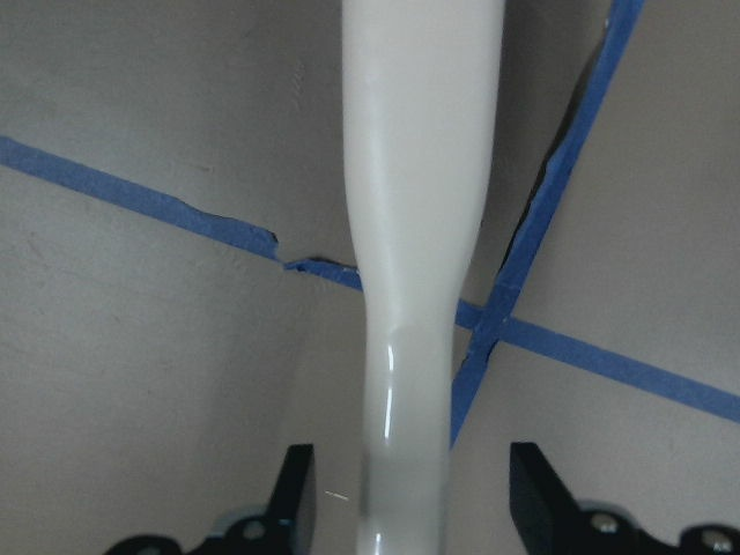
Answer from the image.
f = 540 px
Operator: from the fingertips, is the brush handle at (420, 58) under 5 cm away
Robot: no
